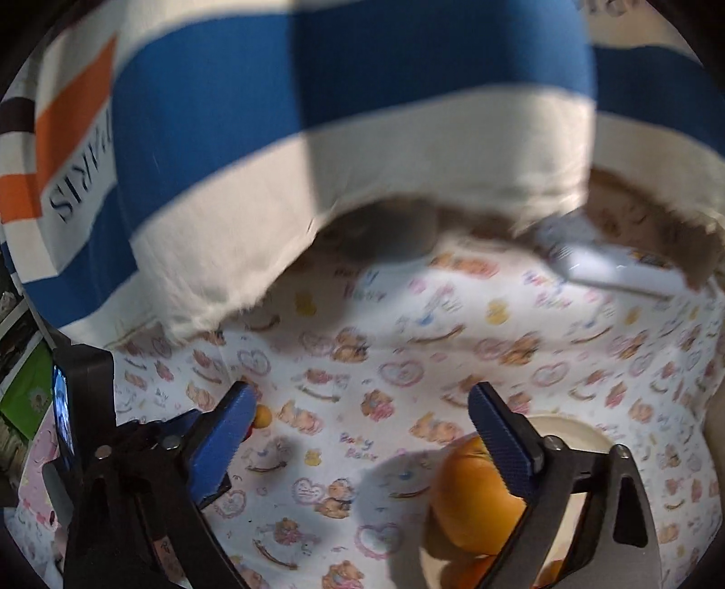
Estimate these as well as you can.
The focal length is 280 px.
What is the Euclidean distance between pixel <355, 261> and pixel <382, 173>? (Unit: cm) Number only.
8.4
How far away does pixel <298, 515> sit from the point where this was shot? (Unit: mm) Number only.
173
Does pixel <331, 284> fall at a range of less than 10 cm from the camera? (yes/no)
No.
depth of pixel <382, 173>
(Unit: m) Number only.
0.118
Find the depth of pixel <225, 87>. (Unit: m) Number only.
0.063
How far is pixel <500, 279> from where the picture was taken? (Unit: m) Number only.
0.166
